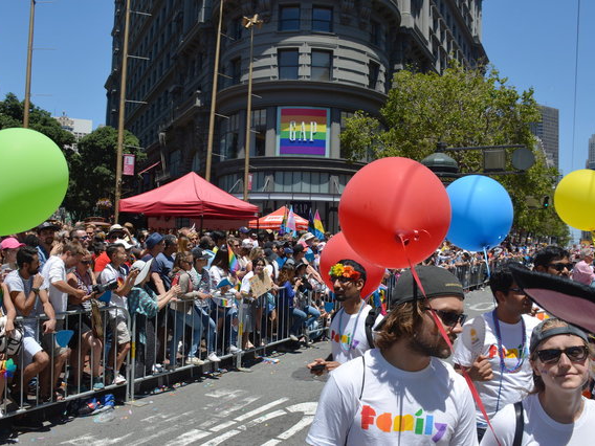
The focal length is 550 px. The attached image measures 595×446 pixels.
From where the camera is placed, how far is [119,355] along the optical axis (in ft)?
21.7

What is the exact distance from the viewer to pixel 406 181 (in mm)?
2945

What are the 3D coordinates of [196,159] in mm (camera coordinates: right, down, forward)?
(-7639, -4786, 41236)

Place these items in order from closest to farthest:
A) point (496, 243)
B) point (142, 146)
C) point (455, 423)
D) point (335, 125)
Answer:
1. point (455, 423)
2. point (496, 243)
3. point (335, 125)
4. point (142, 146)

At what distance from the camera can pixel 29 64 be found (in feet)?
61.6

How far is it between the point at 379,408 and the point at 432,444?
0.25 metres

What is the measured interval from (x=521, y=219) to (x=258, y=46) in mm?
24383

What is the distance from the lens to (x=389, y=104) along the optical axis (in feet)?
90.4

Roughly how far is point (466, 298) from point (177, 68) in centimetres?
3507

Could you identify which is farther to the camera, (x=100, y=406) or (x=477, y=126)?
(x=477, y=126)

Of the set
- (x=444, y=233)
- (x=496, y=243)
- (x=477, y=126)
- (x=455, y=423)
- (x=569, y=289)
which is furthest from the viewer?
(x=477, y=126)

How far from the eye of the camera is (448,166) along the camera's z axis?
1167 cm

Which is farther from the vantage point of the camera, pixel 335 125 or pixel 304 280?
pixel 335 125

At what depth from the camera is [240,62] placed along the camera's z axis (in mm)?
34375

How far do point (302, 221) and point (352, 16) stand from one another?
18600 mm

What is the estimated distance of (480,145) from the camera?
24.6m

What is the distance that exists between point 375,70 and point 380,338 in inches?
1356

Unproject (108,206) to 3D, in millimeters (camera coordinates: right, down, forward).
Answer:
(-12666, -1087, 36451)

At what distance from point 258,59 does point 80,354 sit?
29372mm

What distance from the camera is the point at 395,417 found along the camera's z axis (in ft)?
7.00

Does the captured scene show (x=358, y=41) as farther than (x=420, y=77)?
Yes

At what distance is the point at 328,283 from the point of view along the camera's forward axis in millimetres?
4811

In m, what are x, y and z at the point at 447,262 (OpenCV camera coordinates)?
(5.63, 1.47, 20.63)
